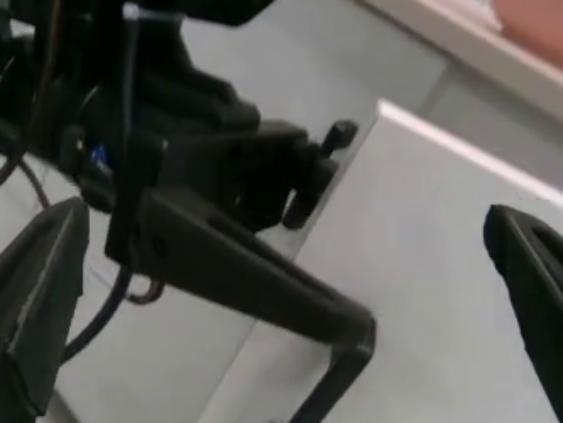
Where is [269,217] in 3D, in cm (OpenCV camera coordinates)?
(-0.6, 0.3, 24.4)

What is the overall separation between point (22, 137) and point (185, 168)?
0.290 ft

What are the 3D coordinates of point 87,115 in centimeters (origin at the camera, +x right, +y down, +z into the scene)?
(-7.2, -3.5, 20.2)

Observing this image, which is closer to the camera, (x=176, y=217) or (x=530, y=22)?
(x=176, y=217)

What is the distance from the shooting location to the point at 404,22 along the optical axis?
388 mm

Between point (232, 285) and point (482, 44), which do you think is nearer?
point (232, 285)

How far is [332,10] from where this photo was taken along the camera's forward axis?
0.429m

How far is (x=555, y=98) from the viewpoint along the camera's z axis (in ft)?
1.124

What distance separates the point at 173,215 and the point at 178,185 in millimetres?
20

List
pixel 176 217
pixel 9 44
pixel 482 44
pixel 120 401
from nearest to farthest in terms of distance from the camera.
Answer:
pixel 176 217 < pixel 9 44 < pixel 482 44 < pixel 120 401

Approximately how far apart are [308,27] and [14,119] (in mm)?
272

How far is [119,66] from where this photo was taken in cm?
20.1

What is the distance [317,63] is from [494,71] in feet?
0.457

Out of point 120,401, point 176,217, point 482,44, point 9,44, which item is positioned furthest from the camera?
point 120,401

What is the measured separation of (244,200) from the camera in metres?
0.224

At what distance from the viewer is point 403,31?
1.298 ft

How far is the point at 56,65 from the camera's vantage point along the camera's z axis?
0.684 feet

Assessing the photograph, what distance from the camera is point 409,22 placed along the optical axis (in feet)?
1.269

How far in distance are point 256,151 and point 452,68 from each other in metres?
0.217

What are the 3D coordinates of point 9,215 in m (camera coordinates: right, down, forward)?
(-0.390, 0.006, 0.769)

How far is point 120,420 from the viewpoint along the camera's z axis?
66.7cm

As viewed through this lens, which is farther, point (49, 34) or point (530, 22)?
point (530, 22)

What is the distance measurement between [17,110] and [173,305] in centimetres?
37.5
